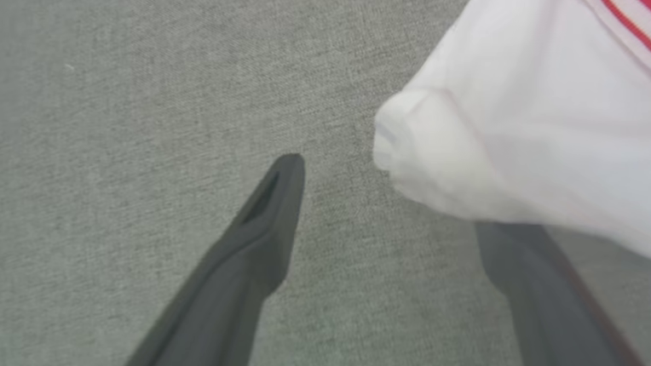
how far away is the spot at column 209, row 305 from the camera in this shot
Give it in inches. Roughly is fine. That's 3 in.
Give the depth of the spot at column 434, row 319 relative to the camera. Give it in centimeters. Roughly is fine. 13 cm, roughly.
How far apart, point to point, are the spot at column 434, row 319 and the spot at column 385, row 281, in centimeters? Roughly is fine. ~2 cm
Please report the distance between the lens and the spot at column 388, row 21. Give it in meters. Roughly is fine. Roughly 0.15 m.
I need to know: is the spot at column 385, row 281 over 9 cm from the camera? yep
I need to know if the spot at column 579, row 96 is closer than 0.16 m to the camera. yep
